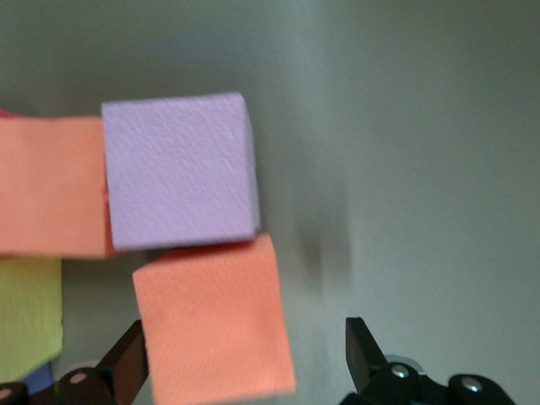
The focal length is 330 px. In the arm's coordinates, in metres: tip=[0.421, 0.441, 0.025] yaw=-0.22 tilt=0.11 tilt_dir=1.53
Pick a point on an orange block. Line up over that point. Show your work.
Orange block: pixel (218, 348)
Spot straight below the gripper: (250, 322)
Error right in the picture ≈ -0.009 m
Error up in the picture ≈ 0.005 m (measured in the arm's xy plane; from this camera angle, the point appears below the landing spot)
Picture right, in the arm's axes = (cos(yaw), sin(yaw)) = (cos(-0.22), sin(-0.22)) = (0.976, -0.218)
Picture up, in the arm's axes = (-sin(yaw), cos(yaw)) = (0.218, 0.976)
Move = error right × picture right + error up × picture up = -0.009 × (0.976, -0.218) + 0.005 × (0.218, 0.976) = (-0.008, 0.007) m
New position = tip + move = (0.421, 0.441) + (-0.008, 0.007) = (0.413, 0.448) m
Length of the move = √((-0.008)² + 0.007²) = 0.011 m
Lined up before moving (within 0.02 m)? 0.011 < 0.02, so yes
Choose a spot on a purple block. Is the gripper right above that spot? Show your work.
Purple block: pixel (180, 156)
Spot straight below the gripper: (250, 322)
Error right in the picture ≈ -0.025 m
Error up in the picture ≈ 0.080 m
Picture right, in the arm's axes = (cos(yaw), sin(yaw)) = (cos(-0.22), sin(-0.22)) = (0.976, -0.218)
Picture up, in the arm's axes = (-sin(yaw), cos(yaw)) = (0.218, 0.976)
Move = error right × picture right + error up × picture up = -0.025 × (0.976, -0.218) + 0.080 × (0.218, 0.976) = (-0.007, 0.084) m
New position = tip + move = (0.421, 0.441) + (-0.007, 0.084) = (0.414, 0.525) m
Length of the move = √((-0.007)² + 0.084²) = 0.084 m
Lined up (within 0.02 m)? 0.084 ≥ 0.02, so no
